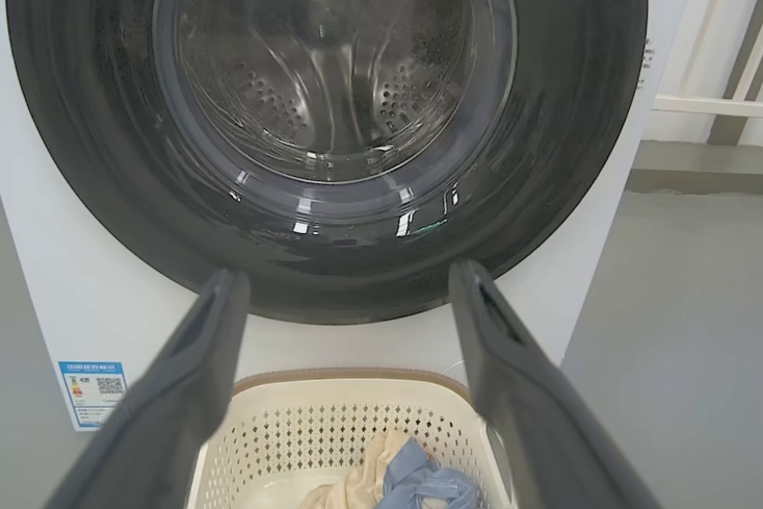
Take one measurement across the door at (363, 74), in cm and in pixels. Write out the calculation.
Physical span: about 46.2 cm
Edges: (18, 74), (638, 74)
Span in the image = 638 - 18 = 620 px
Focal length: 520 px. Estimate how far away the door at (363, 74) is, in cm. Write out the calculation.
Depth = focal length * physical span / span in the image = 520 * 46.2 / 620 = 38.7 cm
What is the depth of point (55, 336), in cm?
50.3
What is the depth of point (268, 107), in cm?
47.0
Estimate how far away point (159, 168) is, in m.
0.422
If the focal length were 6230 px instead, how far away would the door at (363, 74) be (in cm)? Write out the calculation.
Depth = focal length * physical span / span in the image = 6230 * 46.2 / 620 = 464.2 cm
